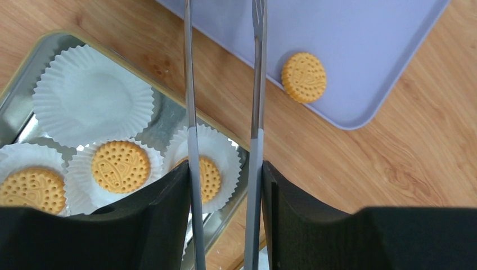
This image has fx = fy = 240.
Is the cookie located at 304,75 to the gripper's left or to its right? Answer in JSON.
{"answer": "right"}
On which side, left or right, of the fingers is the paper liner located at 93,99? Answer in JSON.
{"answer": "left"}
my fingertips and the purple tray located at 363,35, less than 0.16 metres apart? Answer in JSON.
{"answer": false}
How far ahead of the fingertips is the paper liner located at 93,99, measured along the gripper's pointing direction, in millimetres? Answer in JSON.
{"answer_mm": 73}
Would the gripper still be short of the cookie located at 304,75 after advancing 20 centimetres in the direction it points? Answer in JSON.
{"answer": false}
